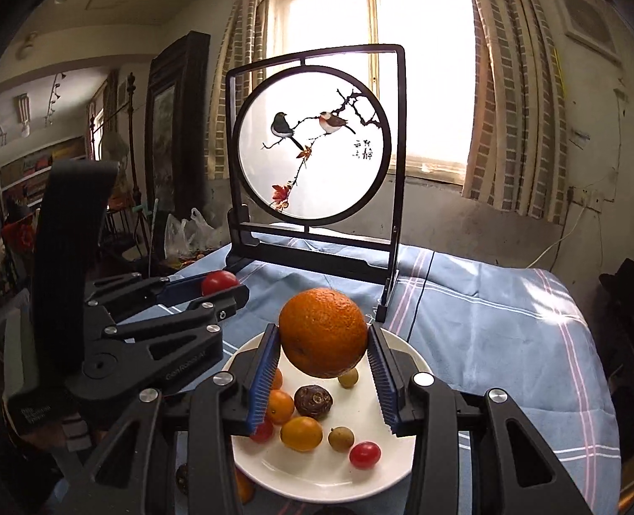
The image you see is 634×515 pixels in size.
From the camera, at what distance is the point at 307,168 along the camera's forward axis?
0.443 metres

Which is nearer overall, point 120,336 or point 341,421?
point 120,336

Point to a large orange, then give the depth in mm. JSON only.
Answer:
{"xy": [324, 332], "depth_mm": 107}

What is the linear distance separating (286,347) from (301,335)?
13mm

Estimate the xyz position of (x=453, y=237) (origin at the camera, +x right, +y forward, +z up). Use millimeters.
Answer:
(591, 1010, 89)

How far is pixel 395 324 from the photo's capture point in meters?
0.402

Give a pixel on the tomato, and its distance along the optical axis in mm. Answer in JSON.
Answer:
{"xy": [219, 283], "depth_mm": 188}

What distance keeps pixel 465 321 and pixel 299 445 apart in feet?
1.130

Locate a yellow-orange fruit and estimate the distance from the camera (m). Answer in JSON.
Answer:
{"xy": [301, 433], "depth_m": 0.203}

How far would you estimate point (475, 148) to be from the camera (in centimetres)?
72.7

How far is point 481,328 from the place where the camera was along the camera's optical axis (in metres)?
0.368

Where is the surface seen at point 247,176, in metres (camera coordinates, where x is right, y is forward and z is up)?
(-0.138, 0.484, 0.161)

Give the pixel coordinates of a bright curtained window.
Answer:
(423, 64)

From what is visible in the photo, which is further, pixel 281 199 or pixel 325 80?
pixel 281 199

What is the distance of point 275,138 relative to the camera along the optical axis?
43.4 centimetres

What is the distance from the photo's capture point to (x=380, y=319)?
416 millimetres

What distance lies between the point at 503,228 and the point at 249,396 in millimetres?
1147

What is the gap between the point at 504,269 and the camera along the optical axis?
531 millimetres

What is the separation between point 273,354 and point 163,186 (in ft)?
6.019

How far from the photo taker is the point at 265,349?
0.098 metres

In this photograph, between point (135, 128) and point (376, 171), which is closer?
point (376, 171)
